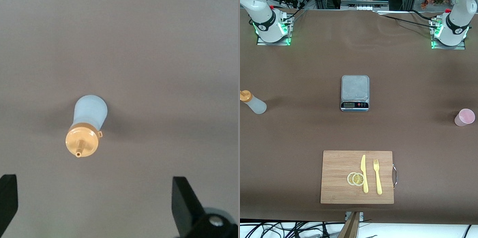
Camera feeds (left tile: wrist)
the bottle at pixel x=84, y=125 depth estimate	426 mm.
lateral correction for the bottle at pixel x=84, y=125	Left by 34 mm.
